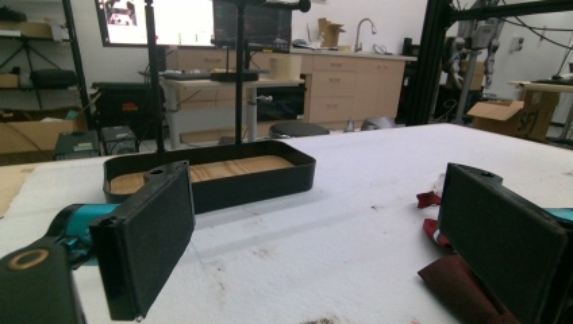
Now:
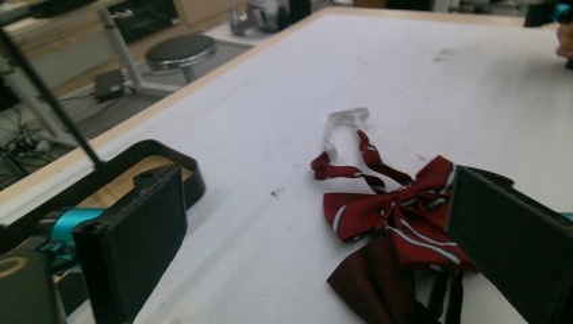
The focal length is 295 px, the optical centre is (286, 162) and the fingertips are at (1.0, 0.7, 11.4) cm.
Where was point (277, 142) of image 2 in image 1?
[384, 180]
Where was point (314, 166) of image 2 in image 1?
[419, 196]
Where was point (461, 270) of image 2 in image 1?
out of view
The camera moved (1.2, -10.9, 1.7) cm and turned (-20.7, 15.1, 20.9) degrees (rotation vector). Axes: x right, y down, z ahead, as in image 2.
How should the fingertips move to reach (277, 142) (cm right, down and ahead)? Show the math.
Same point in image 1: (384, 180)
Lens distortion: small
Corrected for the turn = (384, 180) rotated by (20.7, -15.1, -20.9) degrees = (287, 51)
Parallax in y = 51 - 142 = -91 px
Pixels from centre = 51 - 162 = -111 px
Depth = (focal length · move down - pixels from centre · move ahead) / parallax = (295 · (-10.9) - (-111) · 1.7) / (-91) = (-3215.5 - (-188.7)) / (-91) = -3026.8 / (-91) = 33.3 cm
Right of the camera = (x - centre x) · depth / focal length = (277 - 286) · 33.3 / 295 = -1.0 cm
Down from the camera = (y - centre y) · depth / focal length = (142 - 162) · 33.3 / 295 = -2.3 cm
From the fingertips = (right, down, depth) - fingertips = (-1.0, -2.3, 33.3) - (1.0, 0.7, 11.4) = (-2.0, -3.0, 21.9) cm
Between the fingers? no
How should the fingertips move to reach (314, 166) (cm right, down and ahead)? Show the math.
Same point in image 1: (419, 196)
Lens distortion: small
Corrected for the turn = (419, 196) rotated by (20.7, -15.1, -20.9) degrees = (323, 56)
Parallax in y = 56 - 166 = -110 px
Pixels from centre = 56 - 162 = -106 px
Depth = (focal length · move down - pixels from centre · move ahead) / parallax = (295 · (-10.9) - (-106) · 1.7) / (-110) = (-3215.5 - (-180.2)) / (-110) = -3035.3 / (-110) = 27.6 cm
Right of the camera = (x - centre x) · depth / focal length = (314 - 286) · 27.6 / 295 = 2.6 cm
Down from the camera = (y - centre y) · depth / focal length = (166 - 162) · 27.6 / 295 = 0.4 cm
From the fingertips = (right, down, depth) - fingertips = (2.6, 0.4, 27.6) - (1.0, 0.7, 11.4) = (1.6, -0.3, 16.2) cm
Between the fingers? no
